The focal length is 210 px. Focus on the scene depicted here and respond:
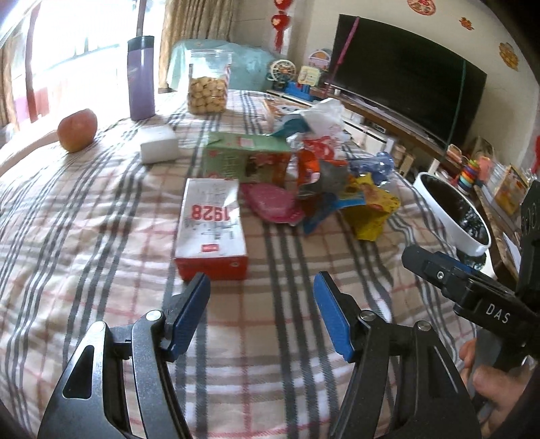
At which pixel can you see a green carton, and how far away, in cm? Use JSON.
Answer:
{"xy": [246, 158], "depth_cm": 19.5}

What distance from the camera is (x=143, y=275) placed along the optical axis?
139mm

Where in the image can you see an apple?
[76, 130]

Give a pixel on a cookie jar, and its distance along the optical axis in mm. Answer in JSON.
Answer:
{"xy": [207, 84], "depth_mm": 352}

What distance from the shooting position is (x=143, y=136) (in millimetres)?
222

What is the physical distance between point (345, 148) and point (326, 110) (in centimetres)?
16.9

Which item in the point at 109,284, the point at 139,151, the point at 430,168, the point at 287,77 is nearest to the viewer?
the point at 109,284

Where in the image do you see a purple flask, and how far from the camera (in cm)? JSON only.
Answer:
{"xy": [142, 77], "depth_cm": 30.3}

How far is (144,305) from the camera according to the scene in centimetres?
12.2

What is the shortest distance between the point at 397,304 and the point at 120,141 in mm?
443

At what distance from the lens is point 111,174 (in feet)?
0.671

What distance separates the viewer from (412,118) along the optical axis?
3.416 ft

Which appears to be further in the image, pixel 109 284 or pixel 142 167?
pixel 142 167

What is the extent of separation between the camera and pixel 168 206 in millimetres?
189

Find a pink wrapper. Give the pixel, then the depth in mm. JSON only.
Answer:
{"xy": [270, 203], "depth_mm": 195}

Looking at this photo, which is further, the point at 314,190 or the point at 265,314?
the point at 314,190

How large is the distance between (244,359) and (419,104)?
5.440 ft

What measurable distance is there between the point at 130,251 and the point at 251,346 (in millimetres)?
122

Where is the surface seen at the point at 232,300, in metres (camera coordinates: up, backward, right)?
(-0.054, -0.138, -0.019)

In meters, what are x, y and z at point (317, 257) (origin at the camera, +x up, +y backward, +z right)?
(-0.030, -0.173, 0.049)

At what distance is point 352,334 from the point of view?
65 millimetres

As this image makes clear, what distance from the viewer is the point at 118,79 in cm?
223.1

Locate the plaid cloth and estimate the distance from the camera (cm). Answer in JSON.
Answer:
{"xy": [101, 236], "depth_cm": 15.2}
